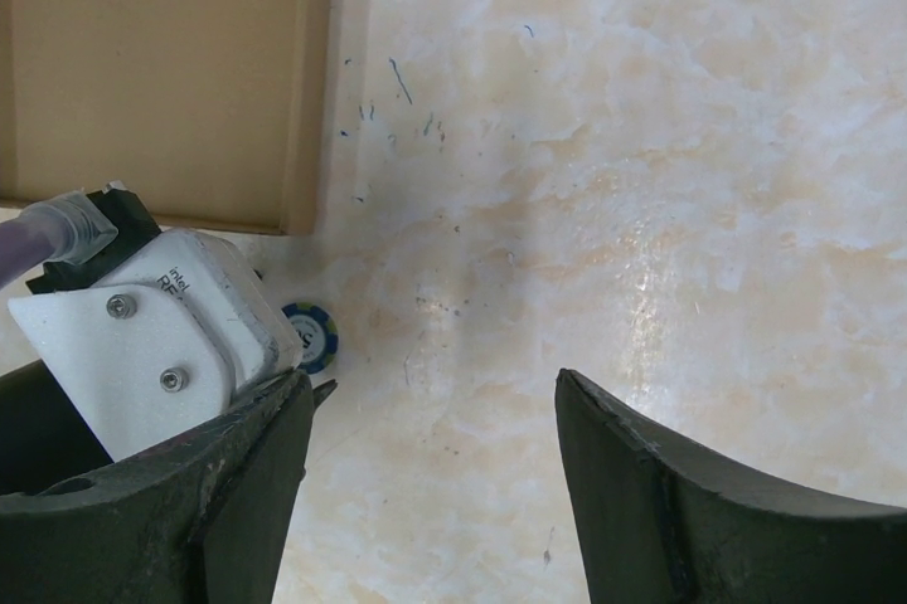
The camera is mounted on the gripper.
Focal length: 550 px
> Is the gripper currently left of the blue poker chip?
A) Yes
B) No
B)
> Quick check: is the box seen at 155,95 more than 11 cm away from the fingertips on the gripper, as the crow flies?
A) No
B) Yes
B)
> To drag the box seen at 155,95 across to the blue poker chip, does it go up or down in the image?
A) up
B) down
B)
